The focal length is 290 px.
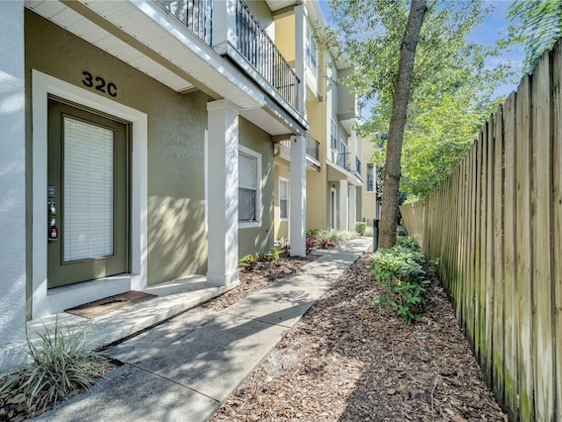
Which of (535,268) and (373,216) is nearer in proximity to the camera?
(535,268)

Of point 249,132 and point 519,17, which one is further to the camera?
point 249,132

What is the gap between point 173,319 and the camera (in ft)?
12.0

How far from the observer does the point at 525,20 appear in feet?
9.14

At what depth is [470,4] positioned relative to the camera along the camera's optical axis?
618 cm

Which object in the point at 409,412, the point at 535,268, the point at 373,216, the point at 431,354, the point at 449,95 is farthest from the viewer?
the point at 373,216

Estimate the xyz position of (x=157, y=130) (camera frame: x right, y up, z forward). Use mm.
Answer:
(-2020, 1324, 4733)

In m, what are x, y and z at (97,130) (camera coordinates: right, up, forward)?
(-2.61, 1.15, 4.12)

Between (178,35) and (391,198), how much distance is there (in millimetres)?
4012

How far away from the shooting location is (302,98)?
314 inches

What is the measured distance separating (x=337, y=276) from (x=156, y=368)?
3943 millimetres

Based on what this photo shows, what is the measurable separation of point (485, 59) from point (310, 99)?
6.36 meters

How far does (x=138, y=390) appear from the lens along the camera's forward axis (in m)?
2.29

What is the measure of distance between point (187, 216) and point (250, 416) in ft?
12.5

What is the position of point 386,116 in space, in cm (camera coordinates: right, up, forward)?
(436, 390, 1172)

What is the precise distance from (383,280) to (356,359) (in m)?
1.08

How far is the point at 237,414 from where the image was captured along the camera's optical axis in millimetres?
2074

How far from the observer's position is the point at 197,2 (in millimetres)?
4816

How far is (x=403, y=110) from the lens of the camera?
4.94 m

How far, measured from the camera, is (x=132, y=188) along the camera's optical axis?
14.8ft

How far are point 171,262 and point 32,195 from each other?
225 centimetres

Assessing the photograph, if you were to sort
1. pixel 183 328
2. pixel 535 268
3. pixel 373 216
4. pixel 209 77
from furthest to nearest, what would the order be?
pixel 373 216, pixel 209 77, pixel 183 328, pixel 535 268

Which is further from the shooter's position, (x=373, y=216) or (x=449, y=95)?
(x=373, y=216)
